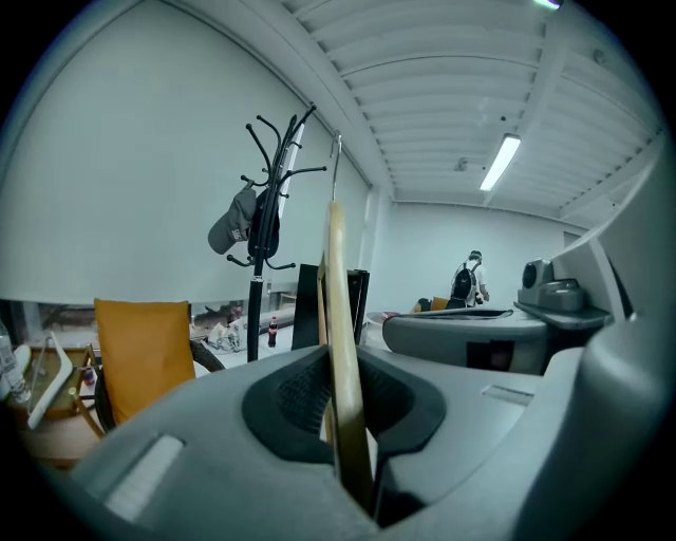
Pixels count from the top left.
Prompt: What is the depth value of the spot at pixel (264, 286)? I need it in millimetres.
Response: 1120 millimetres

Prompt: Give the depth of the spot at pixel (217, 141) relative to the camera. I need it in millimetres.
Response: 630 millimetres

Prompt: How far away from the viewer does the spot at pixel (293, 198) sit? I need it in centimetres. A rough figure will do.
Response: 124 centimetres

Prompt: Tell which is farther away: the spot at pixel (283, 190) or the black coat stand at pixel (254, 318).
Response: the spot at pixel (283, 190)

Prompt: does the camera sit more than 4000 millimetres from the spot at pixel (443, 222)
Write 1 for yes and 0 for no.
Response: 0

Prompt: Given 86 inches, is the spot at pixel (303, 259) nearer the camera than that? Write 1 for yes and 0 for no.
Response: 1

